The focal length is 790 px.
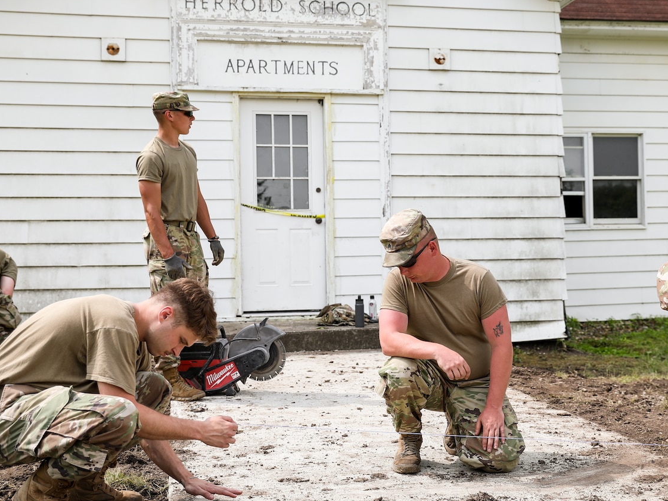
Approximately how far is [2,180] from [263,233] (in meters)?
2.46

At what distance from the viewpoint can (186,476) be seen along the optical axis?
351 centimetres

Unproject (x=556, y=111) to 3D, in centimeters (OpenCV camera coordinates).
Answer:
(241, -152, 845)

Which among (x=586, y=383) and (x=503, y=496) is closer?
(x=503, y=496)

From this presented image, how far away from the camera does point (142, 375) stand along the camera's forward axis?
348 centimetres

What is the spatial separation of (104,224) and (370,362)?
291 centimetres

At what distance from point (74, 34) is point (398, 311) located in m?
5.24

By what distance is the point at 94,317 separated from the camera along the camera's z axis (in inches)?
119

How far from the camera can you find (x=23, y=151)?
24.9 feet

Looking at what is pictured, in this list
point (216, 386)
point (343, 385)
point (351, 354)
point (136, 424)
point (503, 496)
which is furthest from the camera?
point (351, 354)

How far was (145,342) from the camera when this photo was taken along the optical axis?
3175mm

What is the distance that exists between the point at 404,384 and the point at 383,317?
0.34 meters

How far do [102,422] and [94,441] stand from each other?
0.33 ft

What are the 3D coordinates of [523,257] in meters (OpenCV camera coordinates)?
(2.04, 0.08, 8.43)

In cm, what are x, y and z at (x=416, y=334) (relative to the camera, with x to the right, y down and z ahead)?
(42, 43, 401)

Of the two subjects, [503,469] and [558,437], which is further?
[558,437]

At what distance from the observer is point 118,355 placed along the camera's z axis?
3.00 metres

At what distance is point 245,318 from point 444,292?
430 centimetres

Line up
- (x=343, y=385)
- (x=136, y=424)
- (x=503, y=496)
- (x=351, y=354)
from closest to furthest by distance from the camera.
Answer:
(x=136, y=424), (x=503, y=496), (x=343, y=385), (x=351, y=354)

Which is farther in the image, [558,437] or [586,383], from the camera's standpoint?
[586,383]

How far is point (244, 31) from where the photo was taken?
7902 mm

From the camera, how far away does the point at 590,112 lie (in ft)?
33.1

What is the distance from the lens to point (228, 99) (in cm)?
792
